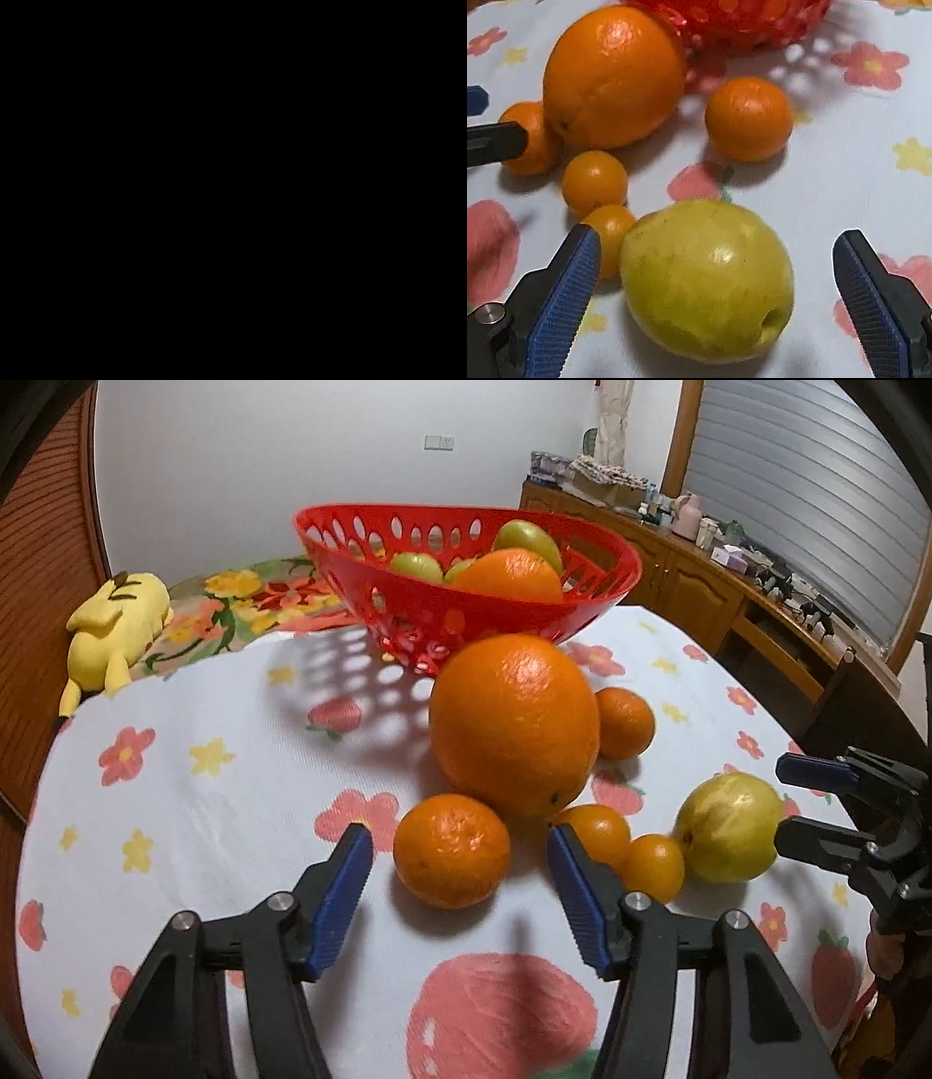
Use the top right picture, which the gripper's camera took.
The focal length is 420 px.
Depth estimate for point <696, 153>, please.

Around 23.5 cm.

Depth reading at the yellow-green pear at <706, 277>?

I'd estimate 12.8 cm.

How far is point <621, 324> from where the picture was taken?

Roughly 18.0 cm from the viewpoint.

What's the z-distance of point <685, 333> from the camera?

12.9 cm from the camera.

